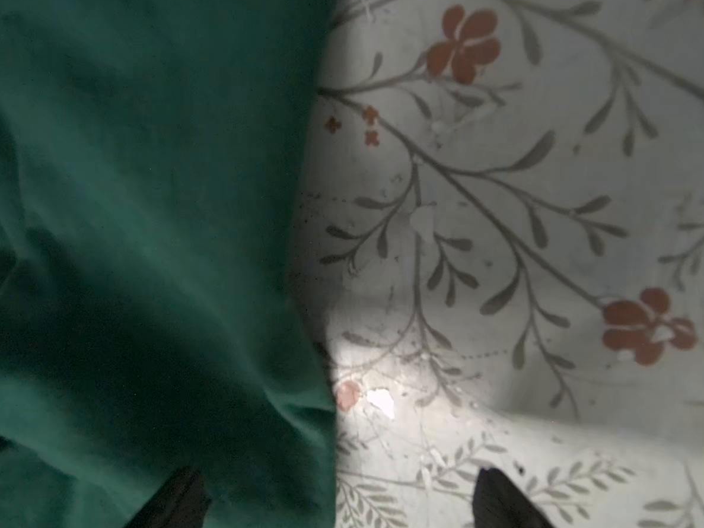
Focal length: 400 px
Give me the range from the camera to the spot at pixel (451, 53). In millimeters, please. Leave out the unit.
93

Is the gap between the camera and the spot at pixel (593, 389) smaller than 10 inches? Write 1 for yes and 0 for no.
1

